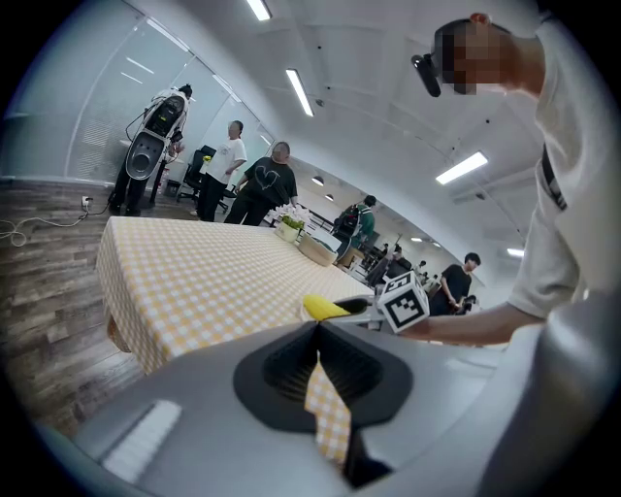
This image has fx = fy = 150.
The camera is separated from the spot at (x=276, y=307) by 27.2 cm.
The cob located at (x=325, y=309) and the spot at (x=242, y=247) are 30.5 cm apart.
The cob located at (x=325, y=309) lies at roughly 28.2 cm from the camera.
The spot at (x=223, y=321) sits 17.8 cm from the camera.
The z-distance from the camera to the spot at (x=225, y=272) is 27.6 cm.
